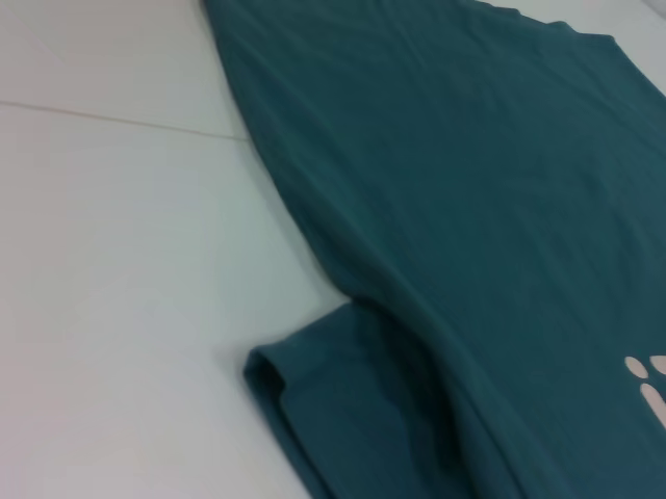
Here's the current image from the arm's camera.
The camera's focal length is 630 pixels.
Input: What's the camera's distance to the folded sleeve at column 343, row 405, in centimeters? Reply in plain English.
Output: 25.0 centimeters, roughly.
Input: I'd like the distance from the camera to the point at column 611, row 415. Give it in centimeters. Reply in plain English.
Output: Roughly 29.6 centimeters.
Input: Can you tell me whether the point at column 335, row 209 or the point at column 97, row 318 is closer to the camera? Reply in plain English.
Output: Should be the point at column 97, row 318.
